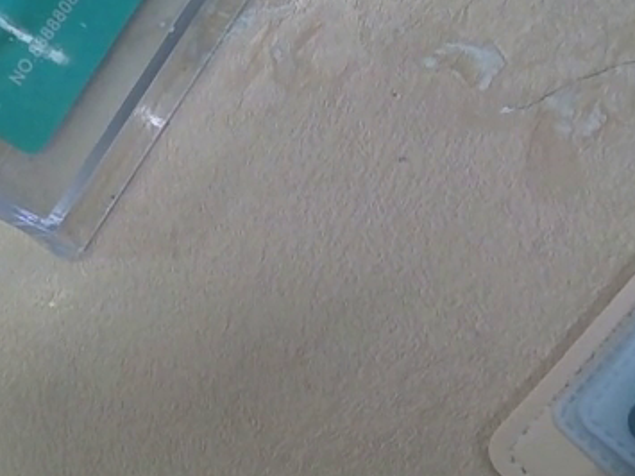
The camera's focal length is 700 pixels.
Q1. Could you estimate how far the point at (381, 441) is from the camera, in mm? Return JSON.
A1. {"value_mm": 117}

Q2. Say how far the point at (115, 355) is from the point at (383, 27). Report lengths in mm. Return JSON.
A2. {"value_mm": 86}

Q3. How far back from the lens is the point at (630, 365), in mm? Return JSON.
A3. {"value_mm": 105}

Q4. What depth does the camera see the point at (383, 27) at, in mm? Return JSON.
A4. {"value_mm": 142}

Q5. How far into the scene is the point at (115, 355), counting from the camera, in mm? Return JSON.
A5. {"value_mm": 142}

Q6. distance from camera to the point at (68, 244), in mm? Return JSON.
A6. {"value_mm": 151}

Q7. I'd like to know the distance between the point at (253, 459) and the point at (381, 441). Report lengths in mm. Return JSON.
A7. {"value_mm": 24}

